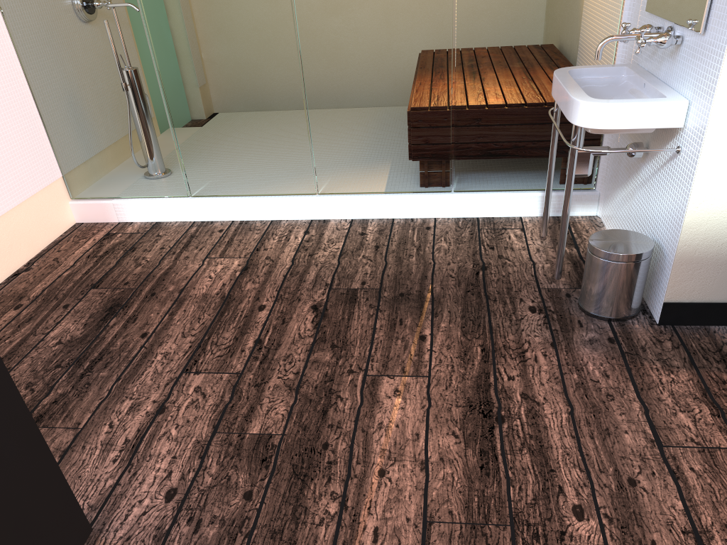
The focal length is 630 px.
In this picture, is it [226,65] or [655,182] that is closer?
[655,182]

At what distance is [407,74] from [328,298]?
1115 millimetres

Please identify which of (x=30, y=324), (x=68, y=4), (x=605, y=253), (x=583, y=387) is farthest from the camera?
(x=68, y=4)

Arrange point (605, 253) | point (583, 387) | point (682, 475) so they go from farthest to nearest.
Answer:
point (605, 253), point (583, 387), point (682, 475)

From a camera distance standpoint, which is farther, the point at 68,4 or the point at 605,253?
the point at 68,4

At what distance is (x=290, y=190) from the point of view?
10.6 feet

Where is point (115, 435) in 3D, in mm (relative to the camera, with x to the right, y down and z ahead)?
(-759, 421, 1924)

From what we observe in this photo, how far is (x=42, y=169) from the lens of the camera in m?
3.16

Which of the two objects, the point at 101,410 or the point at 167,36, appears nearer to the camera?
the point at 101,410

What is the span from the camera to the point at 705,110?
185 cm

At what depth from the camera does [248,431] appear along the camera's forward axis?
6.25 feet

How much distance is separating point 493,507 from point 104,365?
144cm

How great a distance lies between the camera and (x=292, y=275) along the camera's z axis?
2751 millimetres

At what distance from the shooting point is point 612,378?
2005 millimetres

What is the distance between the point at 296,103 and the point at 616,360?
1850mm

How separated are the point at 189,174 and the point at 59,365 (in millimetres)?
1331

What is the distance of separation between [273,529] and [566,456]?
2.67ft

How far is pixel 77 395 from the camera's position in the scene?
6.90 feet

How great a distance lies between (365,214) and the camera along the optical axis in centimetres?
324

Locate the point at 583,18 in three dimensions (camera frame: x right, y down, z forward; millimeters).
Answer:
(932, -1182, 2659)

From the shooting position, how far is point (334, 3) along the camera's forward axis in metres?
2.74

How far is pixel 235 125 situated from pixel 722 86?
210cm

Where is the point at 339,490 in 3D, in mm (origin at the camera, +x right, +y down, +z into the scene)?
(-66, 518, 1687)
